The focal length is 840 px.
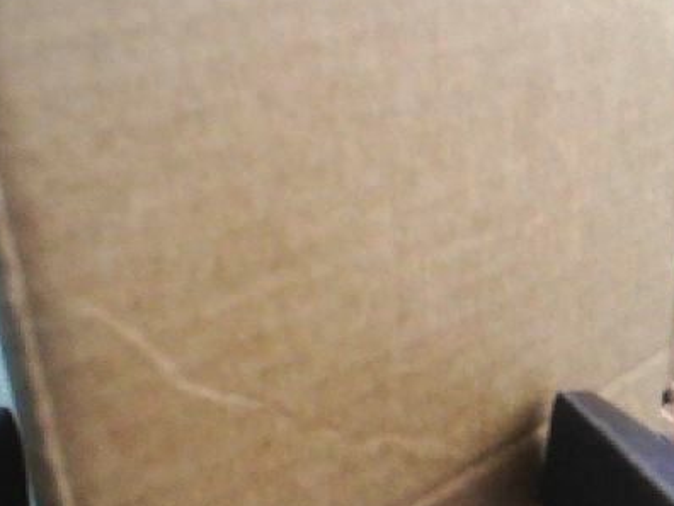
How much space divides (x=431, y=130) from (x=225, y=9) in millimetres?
32

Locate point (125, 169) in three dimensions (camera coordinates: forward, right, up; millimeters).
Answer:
(78, -20, 8)

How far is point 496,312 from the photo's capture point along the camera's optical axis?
0.116m

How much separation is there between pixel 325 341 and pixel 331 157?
0.021 metres

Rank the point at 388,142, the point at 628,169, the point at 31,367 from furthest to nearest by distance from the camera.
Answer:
1. the point at 628,169
2. the point at 388,142
3. the point at 31,367

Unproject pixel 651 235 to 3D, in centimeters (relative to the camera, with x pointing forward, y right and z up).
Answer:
(13.8, 4.9, 0.3)

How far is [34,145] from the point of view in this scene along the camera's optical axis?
72mm

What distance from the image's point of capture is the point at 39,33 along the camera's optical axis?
0.070m

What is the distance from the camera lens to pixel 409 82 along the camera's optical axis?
0.324 feet

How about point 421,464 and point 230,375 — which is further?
point 421,464

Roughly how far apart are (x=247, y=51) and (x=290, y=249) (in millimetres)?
22

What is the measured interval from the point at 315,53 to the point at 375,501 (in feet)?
0.184

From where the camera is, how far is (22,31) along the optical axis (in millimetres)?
69

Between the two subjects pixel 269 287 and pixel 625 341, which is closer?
pixel 269 287

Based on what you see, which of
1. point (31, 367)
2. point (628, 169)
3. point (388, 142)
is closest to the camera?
point (31, 367)

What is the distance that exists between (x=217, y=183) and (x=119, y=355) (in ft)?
0.064

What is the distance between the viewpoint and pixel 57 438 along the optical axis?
0.258 feet

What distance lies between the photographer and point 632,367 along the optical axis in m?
0.140

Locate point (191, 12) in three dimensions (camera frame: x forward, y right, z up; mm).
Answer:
(79, -14, 23)

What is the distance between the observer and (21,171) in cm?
7.1

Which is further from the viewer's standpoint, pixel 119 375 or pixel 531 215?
pixel 531 215

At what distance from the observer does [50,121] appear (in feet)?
0.237

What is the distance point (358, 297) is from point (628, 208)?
55mm
